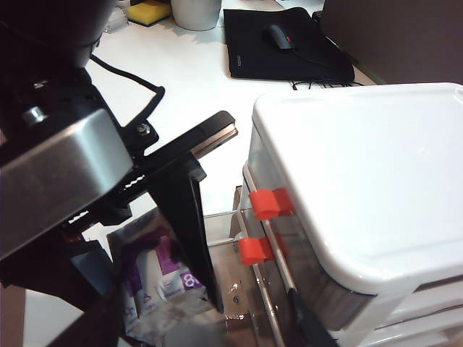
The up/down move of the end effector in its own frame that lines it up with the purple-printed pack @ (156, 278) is 5.9 cm down.
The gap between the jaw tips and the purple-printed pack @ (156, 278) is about 9.0 cm.
